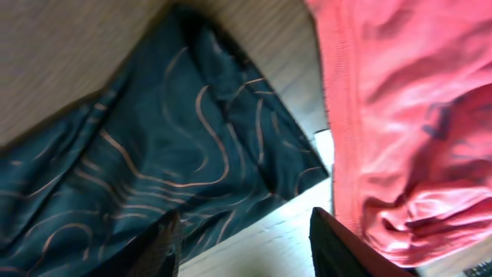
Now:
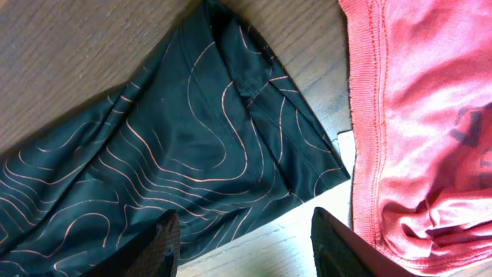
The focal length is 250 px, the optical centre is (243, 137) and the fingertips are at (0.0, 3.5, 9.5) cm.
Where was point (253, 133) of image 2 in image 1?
[230, 136]
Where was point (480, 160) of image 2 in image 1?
[451, 153]
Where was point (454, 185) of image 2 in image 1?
[428, 177]
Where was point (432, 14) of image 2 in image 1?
[396, 14]
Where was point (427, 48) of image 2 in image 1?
[394, 47]
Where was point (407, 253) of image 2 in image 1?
[388, 246]
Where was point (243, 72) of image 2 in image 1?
[217, 76]
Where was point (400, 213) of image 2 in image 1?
[380, 208]
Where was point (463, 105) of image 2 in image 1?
[431, 101]
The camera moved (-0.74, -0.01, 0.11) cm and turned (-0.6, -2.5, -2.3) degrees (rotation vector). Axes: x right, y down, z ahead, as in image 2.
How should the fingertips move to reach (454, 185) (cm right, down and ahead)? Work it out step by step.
In image 1: (428, 177)
Lens distortion: small
Corrected for the turn = (428, 177) rotated by (0.6, 2.5, 2.3) degrees = (443, 183)
Parallax in x = 443 - 454 = -11 px
Pixels from centre = 443 - 243 = 200 px
Depth = (focal length * move right - pixels from centre * move ahead) / parallax = (250 * (-0.74) - 200 * 0.11) / (-11) = (-185 - 22) / (-11) = -207 / (-11) = 18.8 cm
Right of the camera ≈ 16.1 cm
Down from the camera ≈ 3.6 cm
From the fingertips = (right, down, depth) - fingertips = (16.1, 3.6, 18.8) - (0.0, 3.5, 9.5) = (16.1, 0.1, 9.3) cm
Would the fingertips close on that exact spot? no
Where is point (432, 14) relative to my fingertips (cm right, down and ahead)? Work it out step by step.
In image 1: (396, 14)
Lens distortion: small
Corrected for the turn = (396, 14) rotated by (0.6, 2.5, 2.3) degrees = (417, 14)
Parallax in x = 417 - 432 = -15 px
Pixels from centre = 417 - 243 = 174 px
Depth = (focal length * move right - pixels from centre * move ahead) / parallax = (250 * (-0.74) - 174 * 0.11) / (-15) = (-185 - 19.14) / (-15) = -204.14 / (-15) = 13.6 cm
Right of the camera ≈ 10.4 cm
Down from the camera ≈ -6.8 cm
From the fingertips = (right, down, depth) - fingertips = (10.4, -6.8, 13.6) - (0.0, 3.5, 9.5) = (10.4, -10.3, 4.1) cm
Would the fingertips close on that exact spot? no
